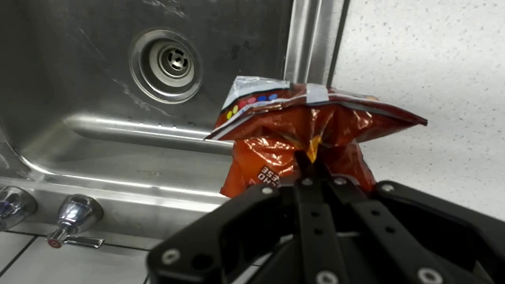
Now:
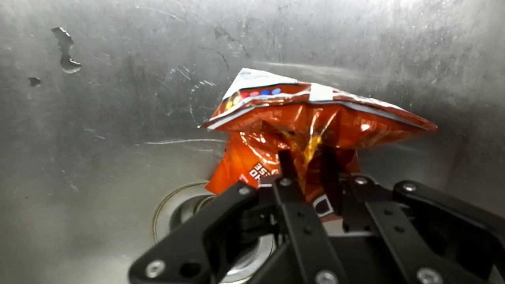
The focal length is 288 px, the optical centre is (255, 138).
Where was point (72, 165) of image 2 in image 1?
[79, 14]
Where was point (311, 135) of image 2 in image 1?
moved
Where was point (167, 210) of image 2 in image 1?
[138, 49]
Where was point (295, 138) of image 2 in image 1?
moved
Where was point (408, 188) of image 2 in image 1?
on the gripper
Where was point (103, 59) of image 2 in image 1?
out of view
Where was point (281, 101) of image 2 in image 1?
moved
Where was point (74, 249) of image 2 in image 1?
[84, 74]
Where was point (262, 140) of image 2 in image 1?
moved
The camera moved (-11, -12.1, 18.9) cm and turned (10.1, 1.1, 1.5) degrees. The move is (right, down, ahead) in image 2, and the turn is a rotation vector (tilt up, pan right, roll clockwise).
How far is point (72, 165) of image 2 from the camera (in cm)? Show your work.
Same point in image 1: (79, 14)
Lens distortion: small
With the camera's turn undone = (79, 14) rotated by (-10.1, -1.1, -1.5) degrees = (79, 74)
Shift in y = 74 - 165 = -91 px
Pixels from centre = 74 - 138 = -64 px
Depth = (focal length × move down - pixels from centre × move ahead) / shift = (288 × (-12.1) - (-64) × 18.9) / (-91) = (-3484.8 - (-1209.6)) / (-91) = -2275.2 / (-91) = 25.0 cm
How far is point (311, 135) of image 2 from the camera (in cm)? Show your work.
Same point in image 1: it moved, so can't triangulate
Depth by eye ≈ 14.8 cm
